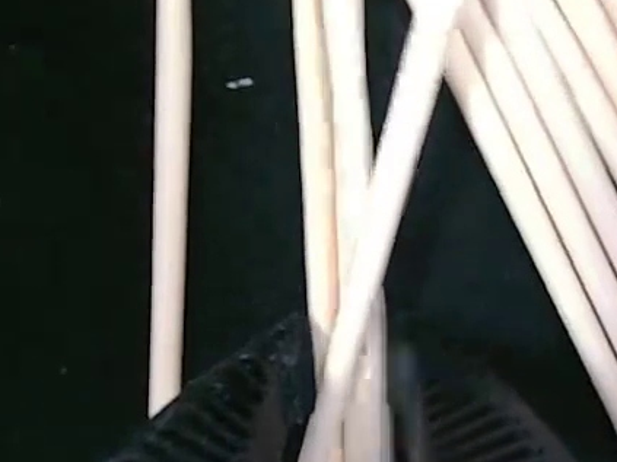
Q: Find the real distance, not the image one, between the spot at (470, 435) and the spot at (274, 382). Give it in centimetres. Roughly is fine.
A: 3 cm.
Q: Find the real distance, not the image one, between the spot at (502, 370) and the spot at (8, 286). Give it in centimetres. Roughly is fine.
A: 9 cm.
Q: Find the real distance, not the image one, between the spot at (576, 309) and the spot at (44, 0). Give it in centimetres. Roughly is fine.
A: 11 cm.
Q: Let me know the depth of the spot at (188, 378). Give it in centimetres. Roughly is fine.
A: 13 cm.
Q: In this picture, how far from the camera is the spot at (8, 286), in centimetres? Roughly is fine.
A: 13 cm.
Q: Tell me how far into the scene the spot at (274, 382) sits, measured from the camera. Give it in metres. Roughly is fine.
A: 0.11 m.
